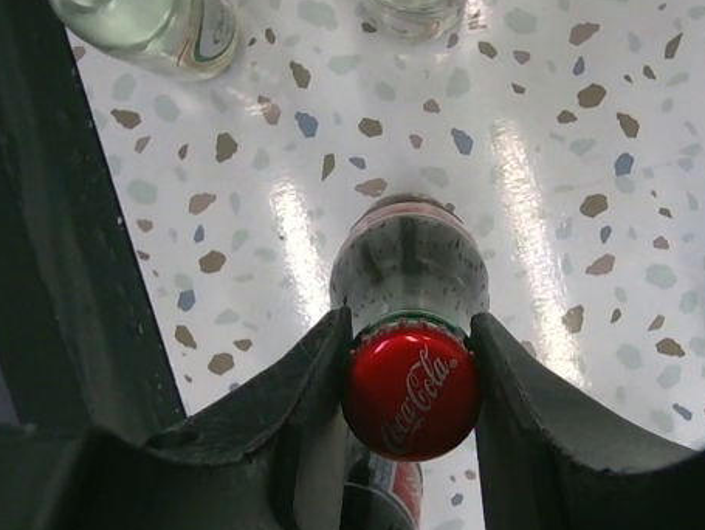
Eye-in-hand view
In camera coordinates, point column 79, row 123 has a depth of 17 inches.
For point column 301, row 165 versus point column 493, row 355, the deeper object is point column 301, row 165.
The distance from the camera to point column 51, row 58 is 16 inches.
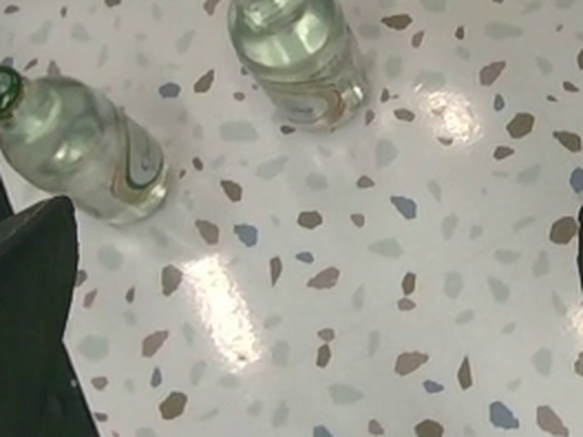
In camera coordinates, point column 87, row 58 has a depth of 25 inches.
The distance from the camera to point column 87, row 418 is 22 inches.
